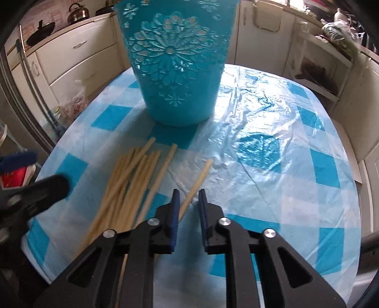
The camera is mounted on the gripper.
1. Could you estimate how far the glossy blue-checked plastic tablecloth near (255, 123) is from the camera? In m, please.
roughly 0.192m
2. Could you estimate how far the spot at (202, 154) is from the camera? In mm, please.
roughly 163mm
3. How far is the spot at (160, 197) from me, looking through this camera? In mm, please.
roughly 135mm
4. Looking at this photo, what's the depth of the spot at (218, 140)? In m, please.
roughly 0.173m
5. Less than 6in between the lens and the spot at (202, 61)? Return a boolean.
true
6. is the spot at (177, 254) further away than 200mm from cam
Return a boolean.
false
